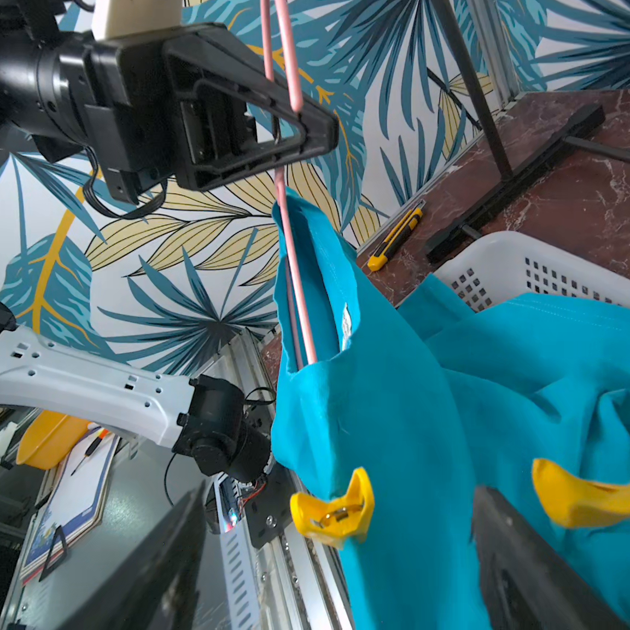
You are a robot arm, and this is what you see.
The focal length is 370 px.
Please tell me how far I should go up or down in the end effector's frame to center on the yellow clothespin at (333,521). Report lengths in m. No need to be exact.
down: 0.05 m

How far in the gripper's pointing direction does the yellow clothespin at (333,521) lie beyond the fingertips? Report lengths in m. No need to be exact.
around 0.03 m

